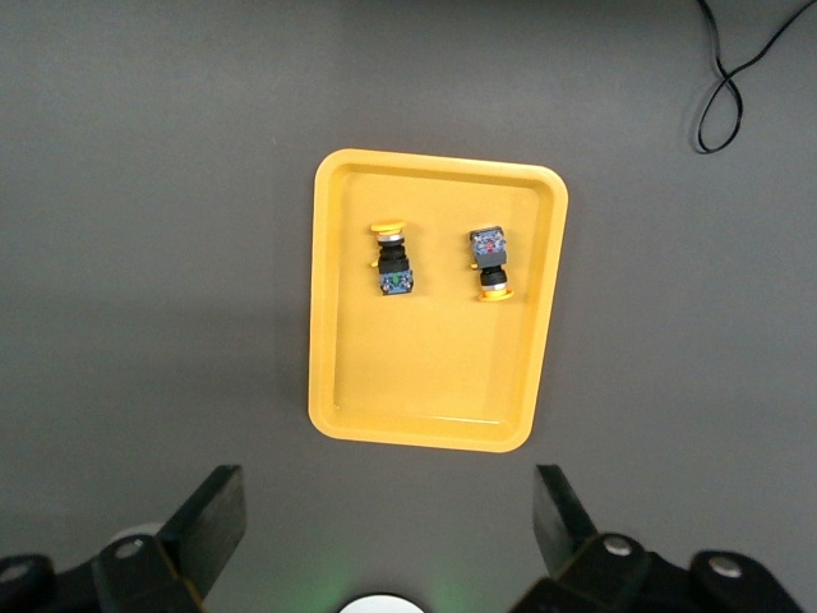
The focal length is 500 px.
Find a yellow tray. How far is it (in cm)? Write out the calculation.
Pixel: (432, 367)
Opposite edges: (419, 444), (444, 159)
Apparent span = √((444 − 419)² + (444 − 159)²) = 286 px
Actual span ≈ 33.2 cm
Depth = focal length × actual span ÷ apparent span = 500 × 33.2 ÷ 286 = 58.0 cm
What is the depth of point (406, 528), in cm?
65.8
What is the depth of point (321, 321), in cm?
56.5
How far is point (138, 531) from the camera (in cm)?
67.4
